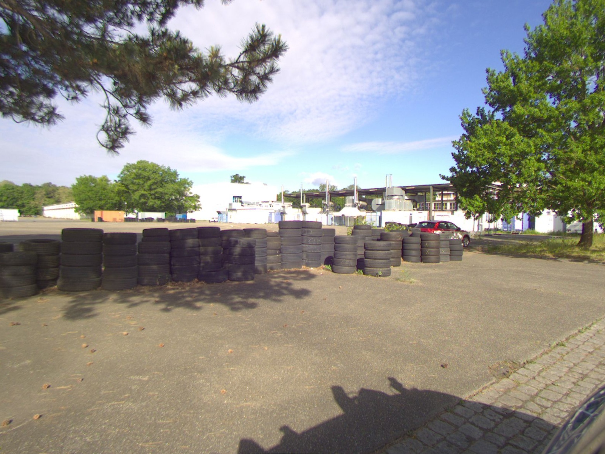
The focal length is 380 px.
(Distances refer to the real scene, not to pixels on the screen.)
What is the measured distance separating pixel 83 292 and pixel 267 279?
3642 millimetres

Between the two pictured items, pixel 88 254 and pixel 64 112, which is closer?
pixel 64 112

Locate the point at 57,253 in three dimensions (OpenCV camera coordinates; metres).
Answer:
(-4.80, 0.51, 7.17)

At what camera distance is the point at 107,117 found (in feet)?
13.6

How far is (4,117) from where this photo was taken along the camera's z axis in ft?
26.2

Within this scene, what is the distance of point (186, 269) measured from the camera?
26.9 feet

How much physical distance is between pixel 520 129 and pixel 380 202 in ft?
175

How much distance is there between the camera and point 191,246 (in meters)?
8.25

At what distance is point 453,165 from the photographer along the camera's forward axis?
1810cm

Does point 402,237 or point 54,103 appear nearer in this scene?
point 54,103

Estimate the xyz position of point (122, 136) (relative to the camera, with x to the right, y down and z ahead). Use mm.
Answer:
(-2118, -1030, 4322)

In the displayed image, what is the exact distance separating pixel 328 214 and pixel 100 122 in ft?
248

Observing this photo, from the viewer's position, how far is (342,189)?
246 feet

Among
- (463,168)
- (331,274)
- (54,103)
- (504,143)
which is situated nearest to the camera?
(54,103)

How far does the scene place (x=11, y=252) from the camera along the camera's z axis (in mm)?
6213

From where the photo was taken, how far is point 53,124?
388 centimetres

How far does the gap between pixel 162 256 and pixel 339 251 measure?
436 centimetres

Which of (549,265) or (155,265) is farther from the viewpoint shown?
(549,265)

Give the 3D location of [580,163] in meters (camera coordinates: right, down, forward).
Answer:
(12.49, -2.74, 17.38)

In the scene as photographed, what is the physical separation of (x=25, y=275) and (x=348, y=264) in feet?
22.5

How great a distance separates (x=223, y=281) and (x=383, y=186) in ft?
204

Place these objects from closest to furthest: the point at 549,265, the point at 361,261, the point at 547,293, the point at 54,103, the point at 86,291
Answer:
the point at 54,103 → the point at 86,291 → the point at 547,293 → the point at 361,261 → the point at 549,265

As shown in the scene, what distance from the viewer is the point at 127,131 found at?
4376 mm
